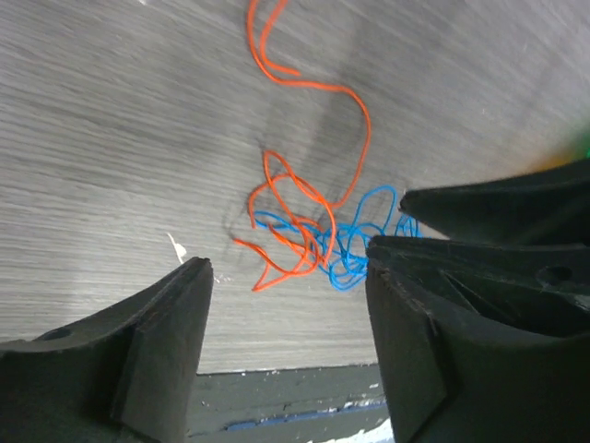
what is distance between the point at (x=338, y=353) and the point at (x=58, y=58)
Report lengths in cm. 29.4 cm.
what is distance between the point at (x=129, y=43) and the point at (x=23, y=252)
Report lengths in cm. 11.3 cm.
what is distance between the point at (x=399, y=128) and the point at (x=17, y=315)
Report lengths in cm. 25.1 cm.
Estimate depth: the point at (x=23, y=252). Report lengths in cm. 17.6 cm.
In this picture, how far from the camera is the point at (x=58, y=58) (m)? 0.149 m.
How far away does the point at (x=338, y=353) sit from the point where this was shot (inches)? 13.0 in.
